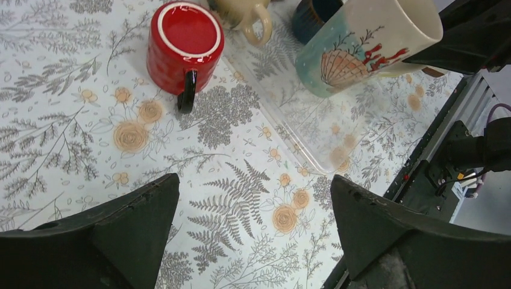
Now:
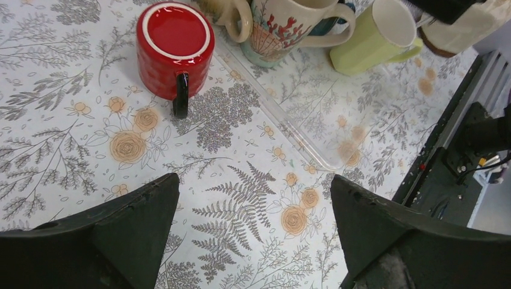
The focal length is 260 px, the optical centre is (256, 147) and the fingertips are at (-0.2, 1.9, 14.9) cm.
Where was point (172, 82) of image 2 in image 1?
[179, 78]
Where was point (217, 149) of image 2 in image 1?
[216, 145]
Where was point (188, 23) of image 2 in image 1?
[201, 24]
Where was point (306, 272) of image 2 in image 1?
[293, 269]
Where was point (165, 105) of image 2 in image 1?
[170, 99]
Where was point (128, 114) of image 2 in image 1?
[133, 105]
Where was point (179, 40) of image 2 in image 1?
[191, 38]
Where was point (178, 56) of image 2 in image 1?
[188, 53]
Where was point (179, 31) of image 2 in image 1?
[191, 30]
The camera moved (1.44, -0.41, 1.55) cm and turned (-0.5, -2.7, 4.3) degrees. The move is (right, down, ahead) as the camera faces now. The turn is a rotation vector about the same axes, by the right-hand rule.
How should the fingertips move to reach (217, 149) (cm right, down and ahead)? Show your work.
Same point in image 1: (216, 145)
Lens distortion: small, but the shift is too small to rely on once the turn is undone
Estimated depth ≈ 34.9 cm
Right of the camera = (x - centre x) * depth / focal length = (217 - 256) * 34.9 / 260 = -5.2 cm
Down from the camera = (y - centre y) * depth / focal length = (149 - 147) * 34.9 / 260 = 0.3 cm
Offset = (right, down, depth) - fingertips = (-5.2, 0.3, 34.9) - (-0.2, 1.9, 14.9) = (-5.0, -1.6, 20.0) cm
Would closing now pinch that exact spot? no
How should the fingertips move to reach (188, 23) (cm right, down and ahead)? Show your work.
Same point in image 1: (201, 24)
Lens distortion: small
Without the rotation = (201, 24) rotated by (0.5, 2.7, -4.3) degrees = (204, 26)
Disparity in x = 204 - 188 = 16 px
Pixels from centre = 204 - 256 = -52 px
Depth = (focal length * move right - pixels from centre * move ahead) / disparity = (260 * 1.44 - (-52) * 1.55) / 16 = (374.4 - (-80.6)) / 16 = 455 / 16 = 28.4 cm
Right of the camera = (x - centre x) * depth / focal length = (188 - 256) * 28.4 / 260 = -7.4 cm
Down from the camera = (y - centre y) * depth / focal length = (23 - 147) * 28.4 / 260 = -13.5 cm
Offset = (right, down, depth) - fingertips = (-7.4, -13.5, 28.4) - (-0.2, 1.9, 14.9) = (-7.2, -15.4, 13.5) cm
Would closing now pinch that exact spot? no
